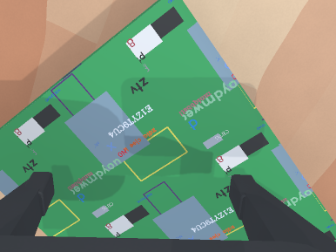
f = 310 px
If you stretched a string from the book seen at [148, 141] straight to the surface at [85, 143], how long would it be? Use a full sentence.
The surface at [85, 143] lies at a distance from the book seen at [148, 141] of about 0.029 meters.
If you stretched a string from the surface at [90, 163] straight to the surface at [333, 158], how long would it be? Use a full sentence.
The surface at [333, 158] lies at a distance from the surface at [90, 163] of about 0.125 meters.
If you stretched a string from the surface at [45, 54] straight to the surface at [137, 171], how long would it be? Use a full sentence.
The surface at [137, 171] lies at a distance from the surface at [45, 54] of about 0.072 meters.
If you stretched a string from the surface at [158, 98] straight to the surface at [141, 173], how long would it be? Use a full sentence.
The surface at [141, 173] lies at a distance from the surface at [158, 98] of about 0.039 meters.
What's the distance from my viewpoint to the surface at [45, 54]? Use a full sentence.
Along the camera's viewing axis, the surface at [45, 54] is 0.143 meters out.
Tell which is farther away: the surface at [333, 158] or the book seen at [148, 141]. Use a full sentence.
Of the surface at [333, 158] and the book seen at [148, 141], the more distant from the viewpoint is the surface at [333, 158].
